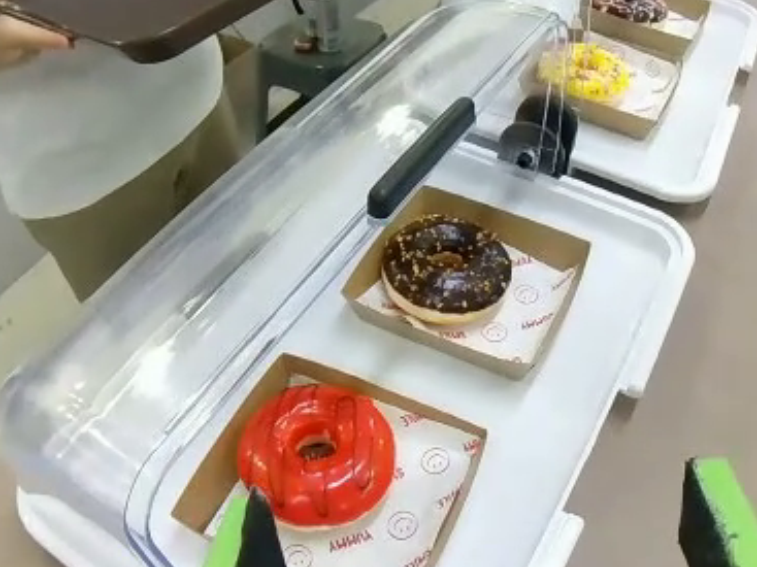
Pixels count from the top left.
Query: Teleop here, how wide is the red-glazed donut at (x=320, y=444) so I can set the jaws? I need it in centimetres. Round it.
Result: 9cm
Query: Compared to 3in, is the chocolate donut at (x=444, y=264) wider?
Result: Yes
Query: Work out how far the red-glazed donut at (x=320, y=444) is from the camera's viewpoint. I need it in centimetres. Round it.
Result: 43cm
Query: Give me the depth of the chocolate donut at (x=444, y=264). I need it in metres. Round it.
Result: 0.52m
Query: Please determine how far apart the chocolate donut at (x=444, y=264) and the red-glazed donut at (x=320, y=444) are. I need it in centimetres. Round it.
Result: 16cm
